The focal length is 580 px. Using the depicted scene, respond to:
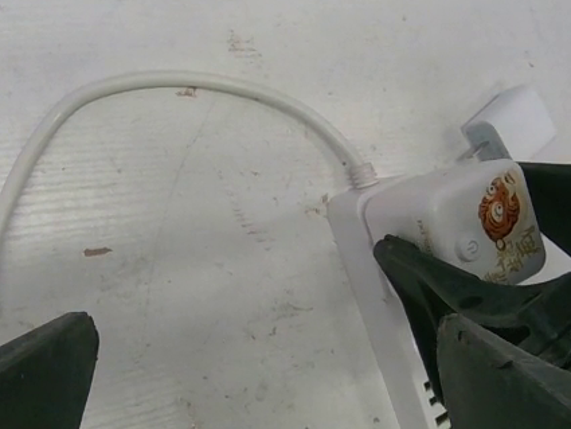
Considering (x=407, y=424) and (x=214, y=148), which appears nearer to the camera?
(x=214, y=148)

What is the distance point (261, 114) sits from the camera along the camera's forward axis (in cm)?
31.6

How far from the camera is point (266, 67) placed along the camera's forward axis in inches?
12.55

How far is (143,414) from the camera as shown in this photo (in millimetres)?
280

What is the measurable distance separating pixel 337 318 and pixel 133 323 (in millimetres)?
114

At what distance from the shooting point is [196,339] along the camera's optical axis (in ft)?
0.963

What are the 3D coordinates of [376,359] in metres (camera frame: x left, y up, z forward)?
(-0.053, -0.084, 0.332)

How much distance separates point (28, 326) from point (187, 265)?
79mm

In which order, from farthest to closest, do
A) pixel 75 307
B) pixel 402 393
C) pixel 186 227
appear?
pixel 402 393 → pixel 186 227 → pixel 75 307

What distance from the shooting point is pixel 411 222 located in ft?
0.846

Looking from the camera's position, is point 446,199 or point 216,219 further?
point 216,219

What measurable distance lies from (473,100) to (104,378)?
0.906ft

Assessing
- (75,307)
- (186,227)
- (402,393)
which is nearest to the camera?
(75,307)

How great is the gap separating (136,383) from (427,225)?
158 millimetres

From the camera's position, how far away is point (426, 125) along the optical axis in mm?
360

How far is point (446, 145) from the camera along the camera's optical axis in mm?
366

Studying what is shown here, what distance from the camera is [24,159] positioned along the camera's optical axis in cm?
26.4

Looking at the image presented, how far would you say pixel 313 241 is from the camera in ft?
1.064

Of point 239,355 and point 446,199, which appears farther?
point 239,355

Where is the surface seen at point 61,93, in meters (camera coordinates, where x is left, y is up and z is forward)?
(0.105, 0.056, 0.275)

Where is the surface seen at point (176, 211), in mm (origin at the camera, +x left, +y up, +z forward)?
(55, 1, 294)

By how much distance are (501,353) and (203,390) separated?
212mm

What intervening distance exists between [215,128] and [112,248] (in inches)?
3.18
